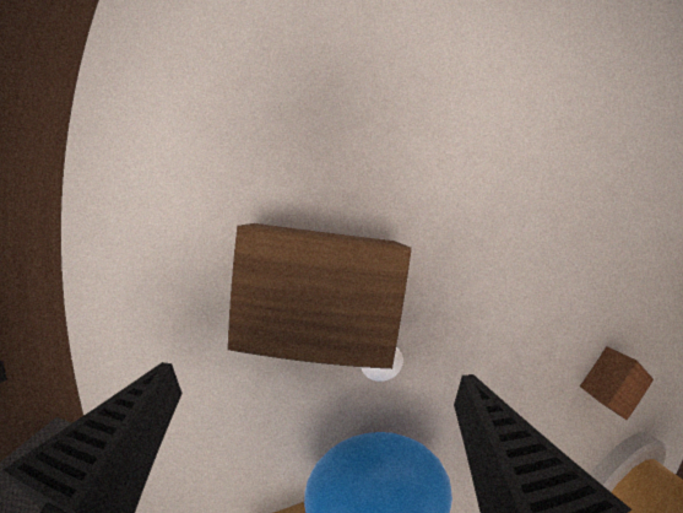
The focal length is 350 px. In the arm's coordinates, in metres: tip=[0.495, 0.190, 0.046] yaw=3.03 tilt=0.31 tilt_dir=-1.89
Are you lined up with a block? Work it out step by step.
Block: at (316, 296)
Going straight down, the gripper lands at: (315, 335)
Error right in the picture ~ 0.001 m
Error up in the picture ~ 0.026 m
Picture right, in the arm's axes = (cos(yaw), sin(yaw)) = (cos(3.03), sin(3.03)) = (-0.994, 0.111)
Picture up, in the arm's axes = (-sin(yaw), cos(yaw)) = (-0.111, -0.994)
Move = error right * picture right + error up * picture up = 0.001 * (-0.994, 0.111) + 0.026 * (-0.111, -0.994) = (-0.004, -0.026) m
New position = tip + move = (0.495, 0.190) + (-0.004, -0.026) = (0.491, 0.164) m
Distance to move = sqrt((-0.004)**2 + (-0.026)**2) = 0.026 m
Lined up (within 0.02 m)? 0.026 >= 0.02, so no
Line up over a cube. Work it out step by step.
Cube: at (617, 382)
Going straight down, the gripper lands at: (315, 335)
Error right in the picture ~ 0.164 m
Error up in the picture ~ -0.036 m
Picture right, in the arm's axes = (cos(yaw), sin(yaw)) = (cos(3.03), sin(3.03)) = (-0.994, 0.111)
Picture up, in the arm's axes = (-sin(yaw), cos(yaw)) = (-0.111, -0.994)
Move = error right * picture right + error up * picture up = 0.164 * (-0.994, 0.111) + (-0.036) * (-0.111, -0.994) = (-0.159, 0.054) m
New position = tip + move = (0.495, 0.190) + (-0.159, 0.054) = (0.336, 0.244) m
Distance to move = sqrt((-0.159)**2 + 0.054**2) = 0.168 m
Already lined up (within 0.02 m)? 0.168 >= 0.02, so no
